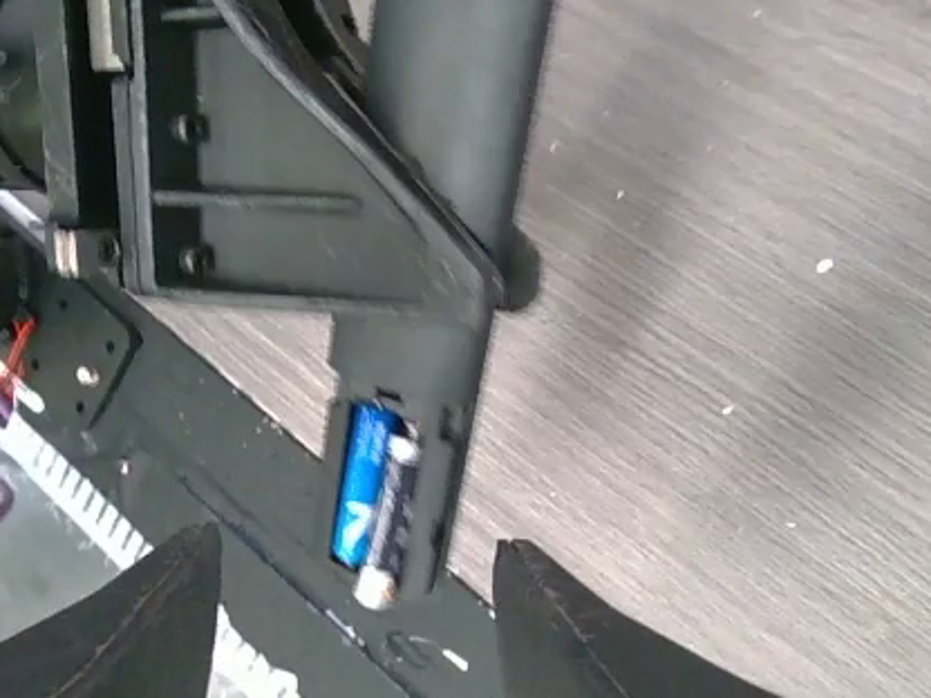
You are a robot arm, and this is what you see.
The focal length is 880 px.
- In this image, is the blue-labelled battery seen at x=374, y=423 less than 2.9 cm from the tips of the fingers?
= no
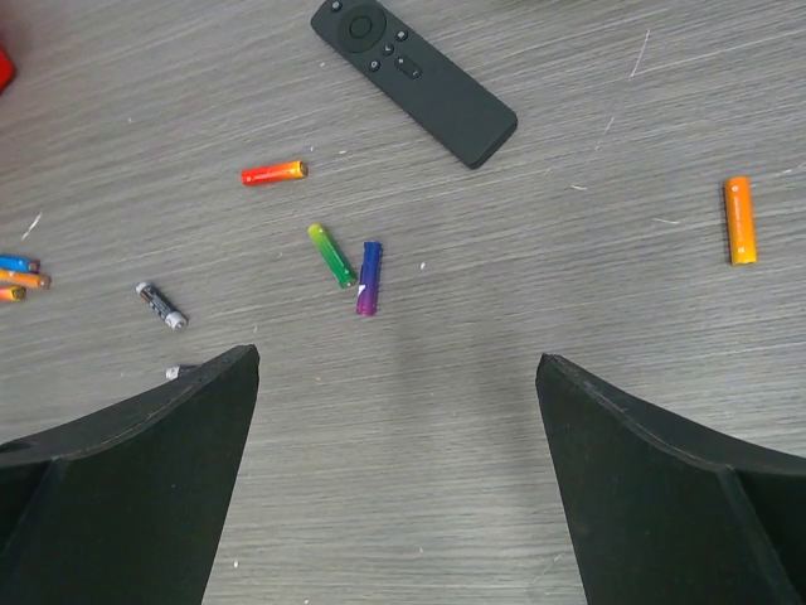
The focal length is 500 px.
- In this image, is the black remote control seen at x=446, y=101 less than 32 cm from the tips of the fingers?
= yes
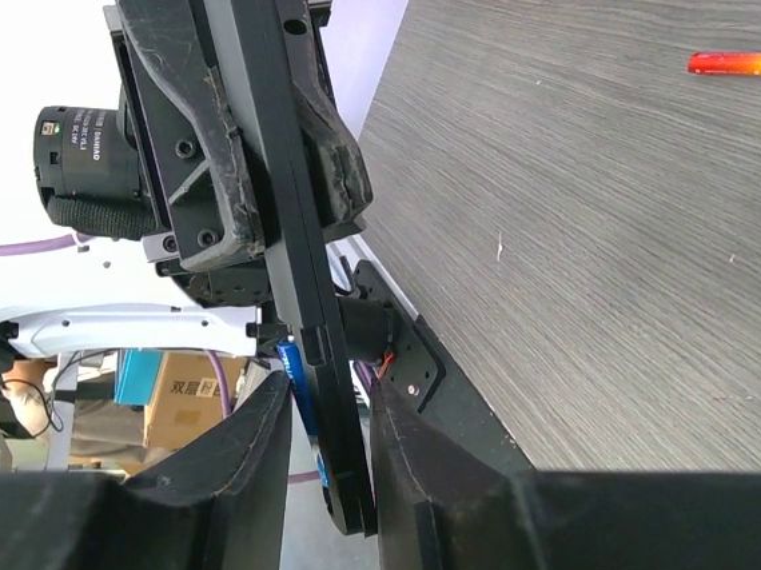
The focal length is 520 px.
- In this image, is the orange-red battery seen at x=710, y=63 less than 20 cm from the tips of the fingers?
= no
